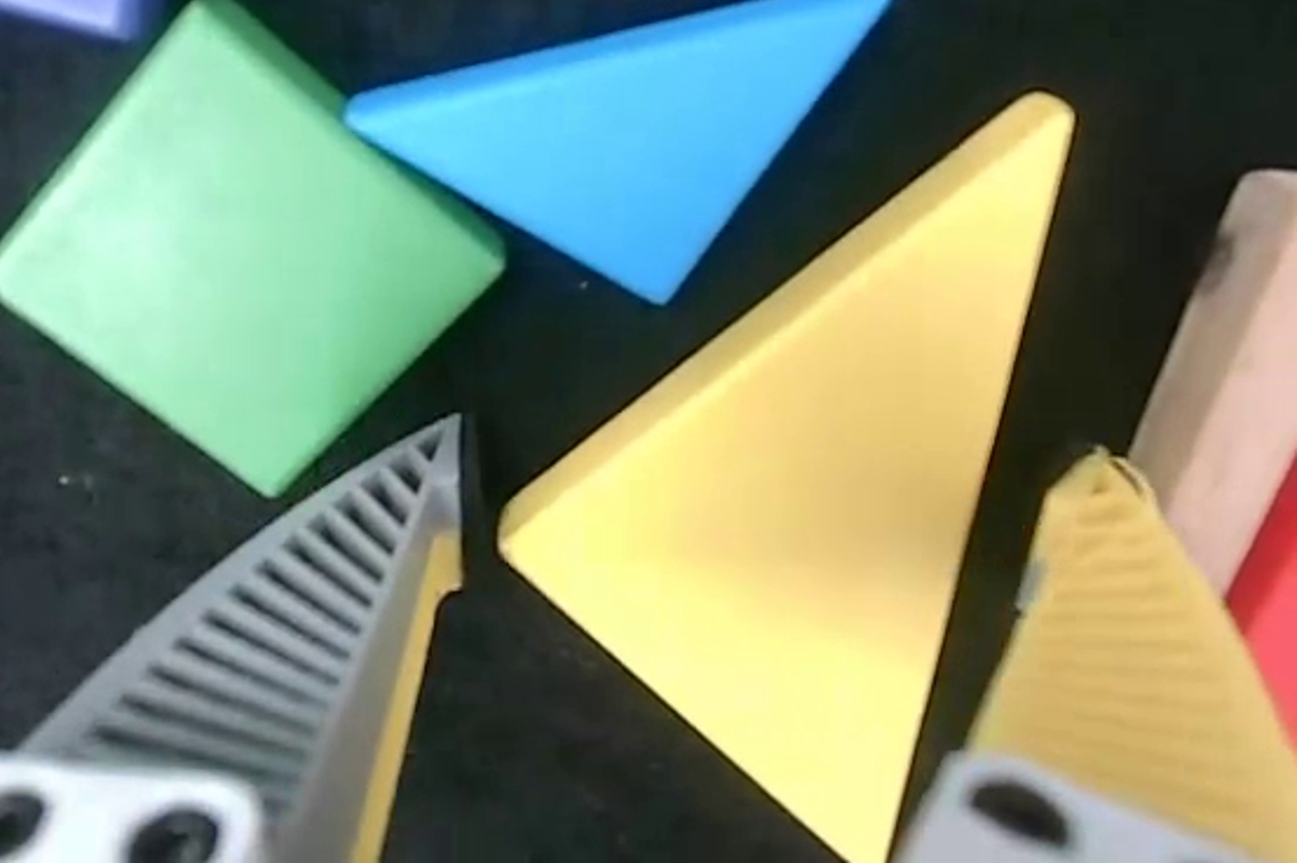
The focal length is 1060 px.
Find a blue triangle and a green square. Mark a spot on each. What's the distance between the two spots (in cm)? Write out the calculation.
Blue triangle: pixel (618, 146), depth ≈ 9.0 cm
Green square: pixel (226, 252), depth ≈ 9.3 cm
Gap in the image plane ≈ 3.5 cm
Depth gap = 9.3 - 9.0 = 0.3 cm
Distance = √(gap in the image plane² + depth gap²) = √(3.5² + 0.3²) = 3.5 cm
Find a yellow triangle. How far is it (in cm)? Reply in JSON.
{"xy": [751, 535], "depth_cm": 10.9}
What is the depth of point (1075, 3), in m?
0.09
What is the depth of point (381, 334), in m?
0.10
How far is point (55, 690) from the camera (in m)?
0.12
